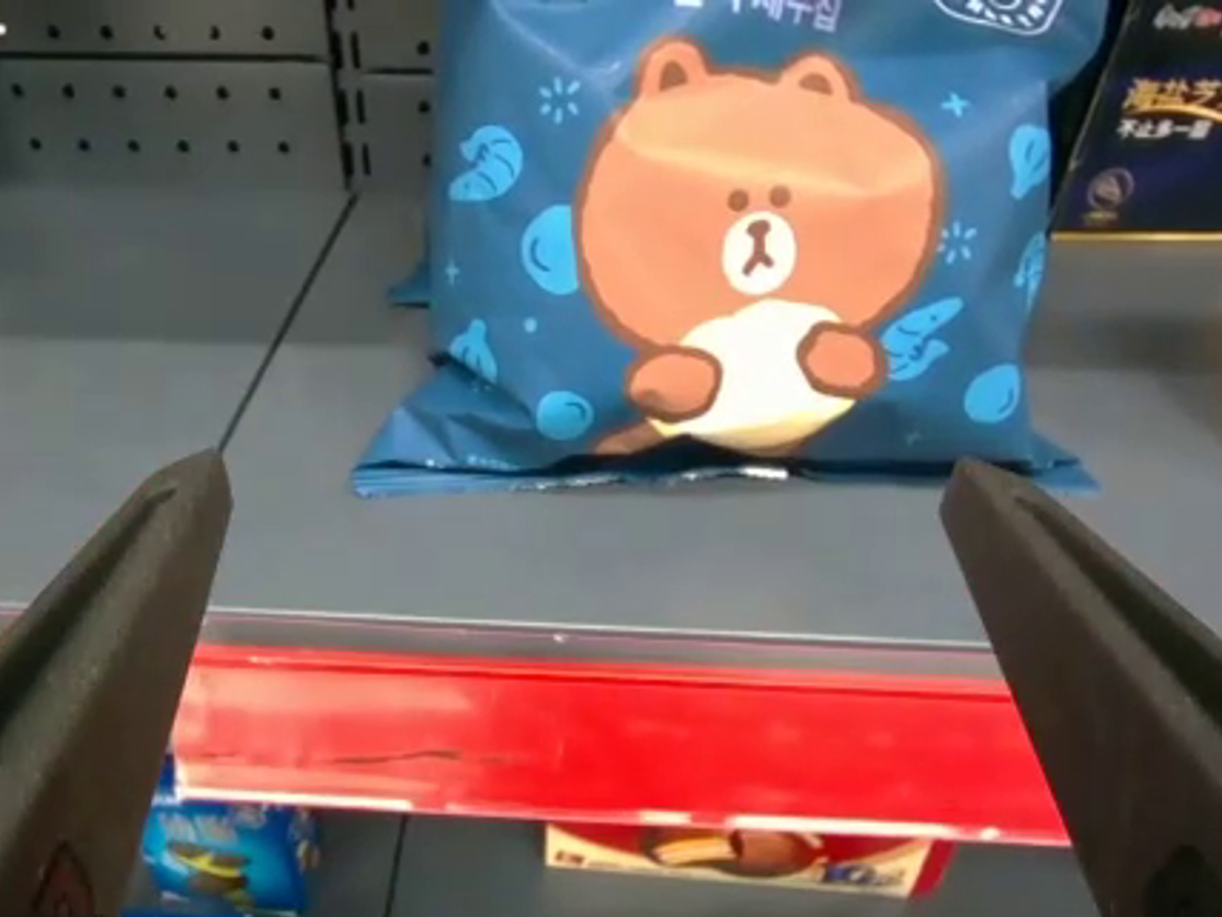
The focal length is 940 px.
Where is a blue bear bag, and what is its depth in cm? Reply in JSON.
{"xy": [743, 244], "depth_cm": 24.7}
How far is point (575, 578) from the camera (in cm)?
24.7
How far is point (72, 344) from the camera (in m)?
0.343
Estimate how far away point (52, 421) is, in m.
0.303
